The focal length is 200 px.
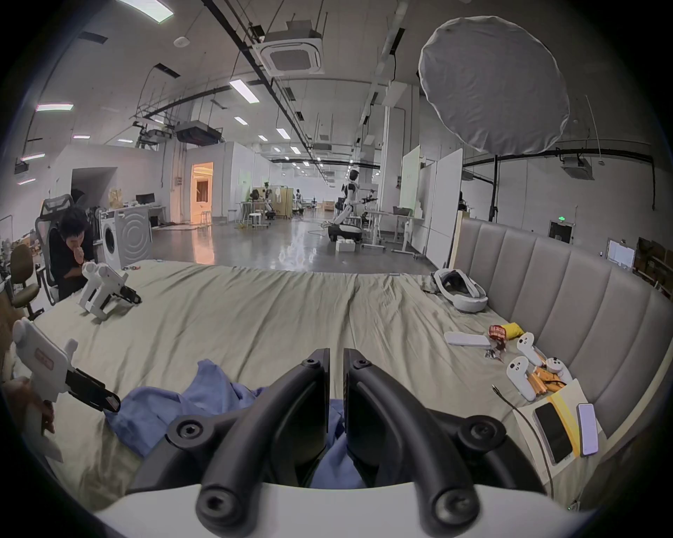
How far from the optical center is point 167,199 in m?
4.980

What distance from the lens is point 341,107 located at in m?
5.322

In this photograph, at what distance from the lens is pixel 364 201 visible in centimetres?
383.7

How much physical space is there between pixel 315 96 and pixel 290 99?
913mm

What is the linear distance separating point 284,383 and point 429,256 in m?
3.424

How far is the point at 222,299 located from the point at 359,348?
48.3 cm

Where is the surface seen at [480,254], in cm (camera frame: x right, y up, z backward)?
(64.5, 6.7, -74.5)

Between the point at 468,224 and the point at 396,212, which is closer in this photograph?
the point at 468,224

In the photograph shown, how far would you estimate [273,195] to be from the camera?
6.297 metres

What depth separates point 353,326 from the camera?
55.4 cm

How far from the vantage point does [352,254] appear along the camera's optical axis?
3.362 metres

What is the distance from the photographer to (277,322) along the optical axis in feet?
1.760

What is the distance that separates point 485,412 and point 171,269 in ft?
4.309

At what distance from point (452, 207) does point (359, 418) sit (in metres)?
2.846

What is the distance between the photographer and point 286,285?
2.547 ft

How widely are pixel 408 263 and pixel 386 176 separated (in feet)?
11.031

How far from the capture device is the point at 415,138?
4.838 m

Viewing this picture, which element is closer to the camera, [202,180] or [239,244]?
[239,244]

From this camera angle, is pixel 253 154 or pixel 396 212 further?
pixel 253 154

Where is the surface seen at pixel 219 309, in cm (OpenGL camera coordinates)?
(-37.1, -12.5, -55.7)

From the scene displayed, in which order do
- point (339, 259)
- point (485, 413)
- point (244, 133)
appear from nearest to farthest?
point (485, 413) < point (339, 259) < point (244, 133)

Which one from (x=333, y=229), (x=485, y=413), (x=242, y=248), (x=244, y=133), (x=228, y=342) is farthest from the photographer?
(x=244, y=133)

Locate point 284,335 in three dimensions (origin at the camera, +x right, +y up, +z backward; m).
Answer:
(-0.134, -0.170, -0.485)
